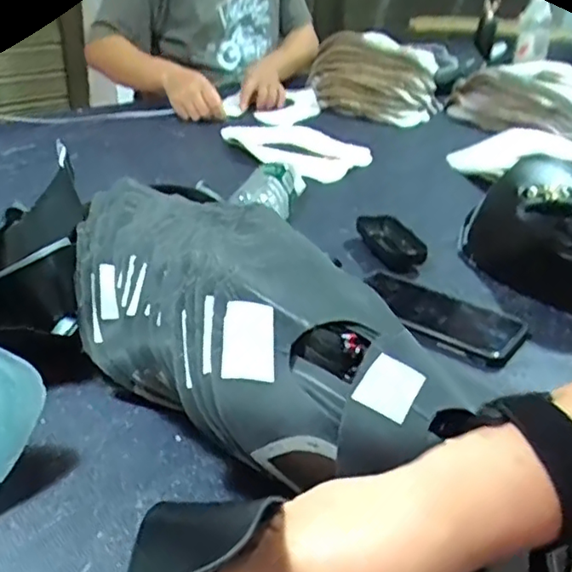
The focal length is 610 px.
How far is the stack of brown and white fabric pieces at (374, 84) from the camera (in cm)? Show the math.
Edges: (310, 67), (442, 105)
True span ≈ 29.4 cm
Span in the image = √((442 − 310)² + (105 − 67)²) = 137 px
Distance from the camera = focal length × true span / span in the image = 610 × 29.4 / 137 = 130.9 cm
